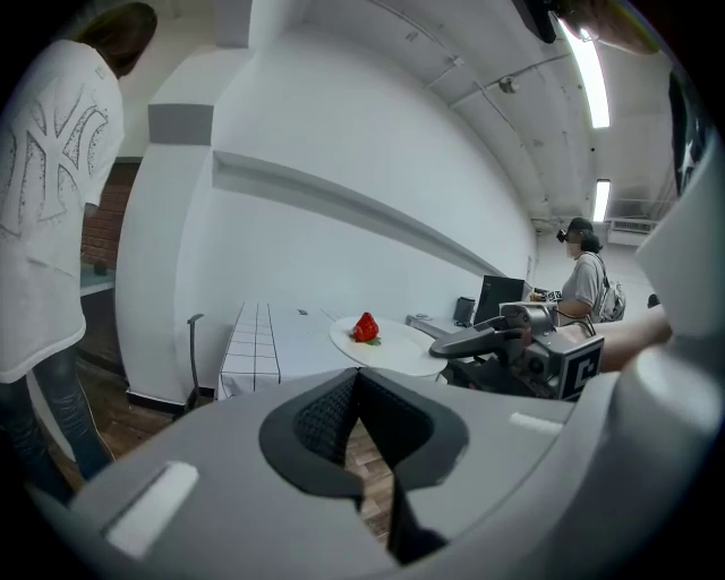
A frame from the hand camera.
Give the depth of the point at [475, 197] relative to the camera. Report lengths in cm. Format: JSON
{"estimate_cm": 143.3}

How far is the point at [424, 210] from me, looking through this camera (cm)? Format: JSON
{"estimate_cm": 112.0}

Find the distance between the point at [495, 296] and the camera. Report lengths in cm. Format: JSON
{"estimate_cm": 109.0}

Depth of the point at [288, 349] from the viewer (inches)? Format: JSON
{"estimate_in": 17.4}

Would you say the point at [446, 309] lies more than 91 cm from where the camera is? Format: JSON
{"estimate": true}

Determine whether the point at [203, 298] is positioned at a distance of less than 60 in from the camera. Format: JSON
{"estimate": true}

